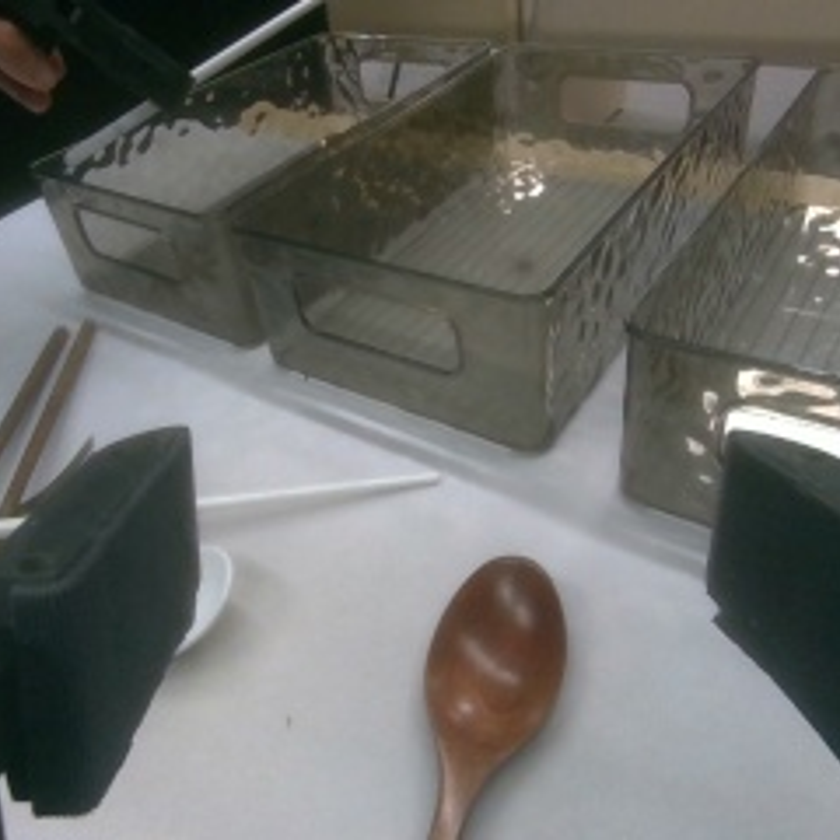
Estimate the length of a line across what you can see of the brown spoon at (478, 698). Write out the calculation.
Real span ≈ 3.7 cm
Opposite edges: (428, 698), (554, 698)
Apparent span = 554 − 428 = 126 px
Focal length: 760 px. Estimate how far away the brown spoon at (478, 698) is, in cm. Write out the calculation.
Distance from the camera = focal length × real span ÷ apparent span = 760 × 3.7 ÷ 126 = 22.3 cm
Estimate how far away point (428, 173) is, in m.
0.460
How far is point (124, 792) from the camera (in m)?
0.229
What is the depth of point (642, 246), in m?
0.326
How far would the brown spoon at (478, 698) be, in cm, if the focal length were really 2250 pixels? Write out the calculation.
Distance from the camera = focal length × real span ÷ apparent span = 2250 × 3.7 ÷ 126 = 66.1 cm
